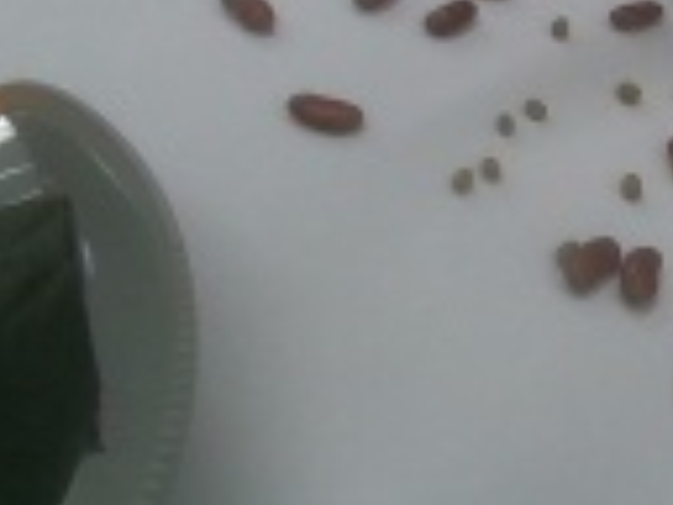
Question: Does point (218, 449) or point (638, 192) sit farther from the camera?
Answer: Point (638, 192)

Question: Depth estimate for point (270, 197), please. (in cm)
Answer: Approx. 24.1 cm

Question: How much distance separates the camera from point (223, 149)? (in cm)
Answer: Approx. 25.1 cm

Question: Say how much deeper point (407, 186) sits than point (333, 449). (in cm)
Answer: Approx. 4.7 cm

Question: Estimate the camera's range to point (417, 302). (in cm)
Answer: Approx. 22.1 cm

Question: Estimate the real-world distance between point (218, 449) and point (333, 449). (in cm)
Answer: Approx. 1.9 cm

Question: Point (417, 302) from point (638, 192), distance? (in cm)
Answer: Approx. 5.8 cm

